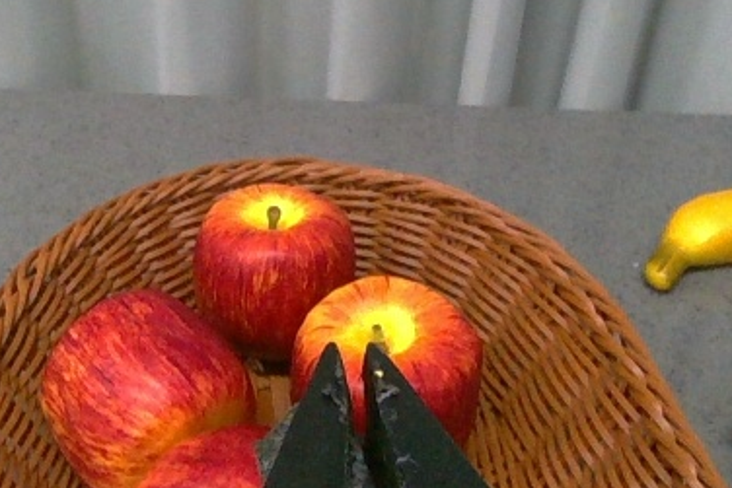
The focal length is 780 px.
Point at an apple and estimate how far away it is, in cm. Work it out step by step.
Position in the image: (139, 376)
Opposite edges: (56, 440), (216, 332)
Span in pixels = sqrt((216 - 56)**2 + (440 - 332)**2) = 193 px
Actual span ~ 6.2 cm
Distance from the camera = focal length * actual span / span in pixels = 780 * 6.2 / 193 = 25.1 cm
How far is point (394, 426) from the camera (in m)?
0.08
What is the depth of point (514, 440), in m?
0.30
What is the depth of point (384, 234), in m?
0.37
